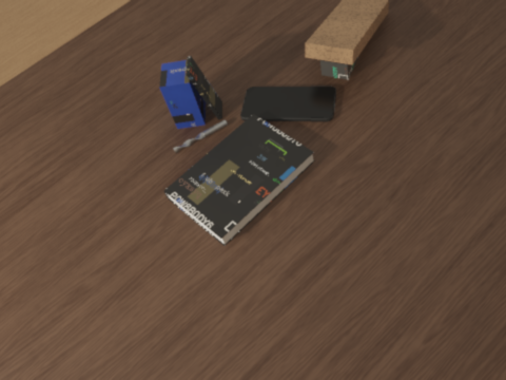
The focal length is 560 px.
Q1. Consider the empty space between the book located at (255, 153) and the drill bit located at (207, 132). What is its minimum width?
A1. 3 centimetres.

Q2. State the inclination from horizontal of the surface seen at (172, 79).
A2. 1 deg.

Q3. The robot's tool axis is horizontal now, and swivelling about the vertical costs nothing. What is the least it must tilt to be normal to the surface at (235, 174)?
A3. 90 deg.

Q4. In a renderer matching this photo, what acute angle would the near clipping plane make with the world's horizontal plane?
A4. 37 deg.

